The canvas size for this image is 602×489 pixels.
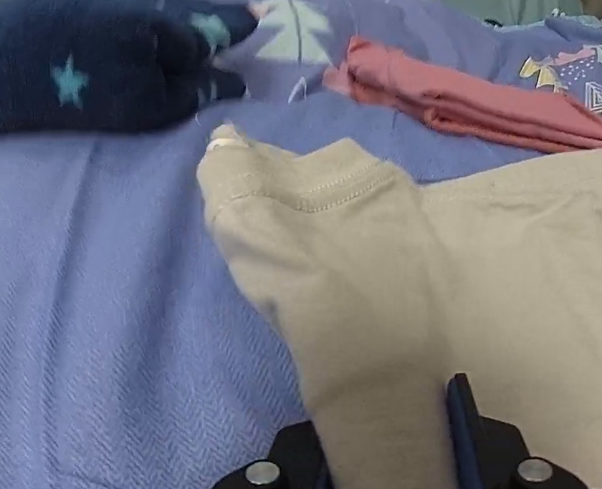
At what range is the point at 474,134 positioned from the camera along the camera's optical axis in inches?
10.85

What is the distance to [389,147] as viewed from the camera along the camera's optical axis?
239 millimetres

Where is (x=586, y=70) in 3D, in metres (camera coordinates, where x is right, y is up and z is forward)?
(0.446, 0.301, 0.564)

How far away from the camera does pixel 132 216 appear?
17.2 cm

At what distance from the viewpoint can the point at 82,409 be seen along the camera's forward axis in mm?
115

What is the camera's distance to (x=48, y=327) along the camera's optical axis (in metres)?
0.132

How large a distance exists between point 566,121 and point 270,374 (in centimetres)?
30.1

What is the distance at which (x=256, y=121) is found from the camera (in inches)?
9.73

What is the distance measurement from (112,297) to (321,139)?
0.142 m

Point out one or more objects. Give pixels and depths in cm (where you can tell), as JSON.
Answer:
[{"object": "beige shirt", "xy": [550, 277], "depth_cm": 15.6}, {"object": "blue patterned bedspread", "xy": [13, 312]}]

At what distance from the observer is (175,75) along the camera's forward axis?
0.247 m

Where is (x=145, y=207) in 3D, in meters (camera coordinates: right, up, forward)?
(-0.066, 0.016, 0.175)

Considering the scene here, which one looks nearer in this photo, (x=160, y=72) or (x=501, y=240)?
(x=501, y=240)

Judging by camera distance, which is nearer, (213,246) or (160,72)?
(213,246)

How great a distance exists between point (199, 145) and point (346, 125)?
90 mm

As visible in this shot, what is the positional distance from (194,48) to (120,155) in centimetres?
8.4

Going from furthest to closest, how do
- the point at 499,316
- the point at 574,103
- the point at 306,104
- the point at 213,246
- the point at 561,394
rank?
the point at 574,103 → the point at 306,104 → the point at 213,246 → the point at 499,316 → the point at 561,394

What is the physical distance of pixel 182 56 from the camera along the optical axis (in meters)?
0.238
